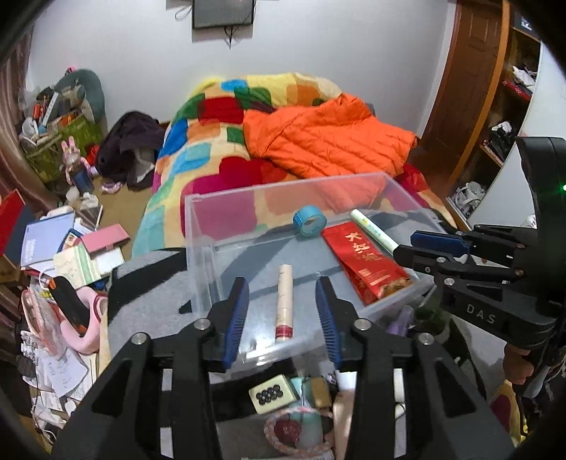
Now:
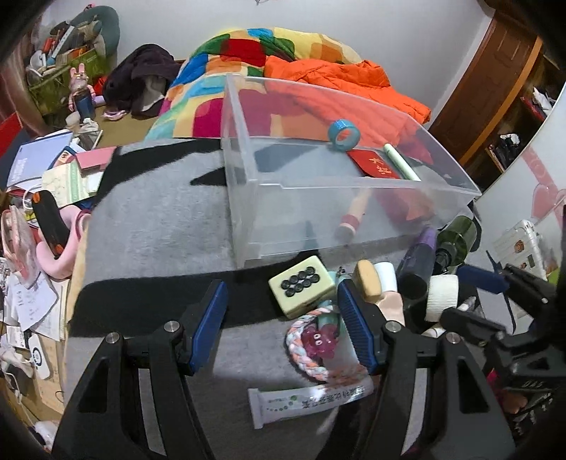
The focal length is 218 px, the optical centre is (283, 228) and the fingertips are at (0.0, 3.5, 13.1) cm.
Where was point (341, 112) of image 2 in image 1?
[308, 191]
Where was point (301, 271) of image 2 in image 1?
[269, 387]
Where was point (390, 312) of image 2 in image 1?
[349, 406]
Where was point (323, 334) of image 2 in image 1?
[290, 426]
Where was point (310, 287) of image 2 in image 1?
[276, 399]
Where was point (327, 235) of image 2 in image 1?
[298, 344]
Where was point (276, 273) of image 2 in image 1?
[253, 385]
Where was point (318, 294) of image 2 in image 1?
[282, 405]
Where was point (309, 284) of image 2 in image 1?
[275, 397]
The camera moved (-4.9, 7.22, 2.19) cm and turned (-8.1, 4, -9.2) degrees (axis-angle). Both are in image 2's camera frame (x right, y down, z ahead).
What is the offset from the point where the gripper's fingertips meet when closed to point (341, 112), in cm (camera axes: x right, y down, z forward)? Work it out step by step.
Match in image 1: (308, 191)
Lens distortion: too large to triangulate
Depth ≈ 22.7 cm
Right of the camera ≈ 6.9 cm
Down from the camera ≈ -13.9 cm
From the fingertips = (right, down, depth) - fingertips = (6.9, -13.9, 22.7) - (0.0, 3.5, 13.1) = (6.9, -17.4, 9.6) cm
Is that point where the fingertips would close? no
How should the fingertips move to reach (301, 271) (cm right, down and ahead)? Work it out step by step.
Match in image 1: (269, 387)
Lens distortion: too large to triangulate
Depth ≈ 12.7 cm
Right of the camera = (x - centre x) · depth / focal length = (301 - 283) · 12.7 / 218 = 1.0 cm
Down from the camera = (y - centre y) · depth / focal length = (271 - 228) · 12.7 / 218 = 2.5 cm
From the fingertips = (right, down, depth) - fingertips = (1.0, 2.5, 12.7) - (0.0, 3.5, 13.1) = (1.0, -1.0, -0.4) cm
Is that point where the fingertips would close? maybe
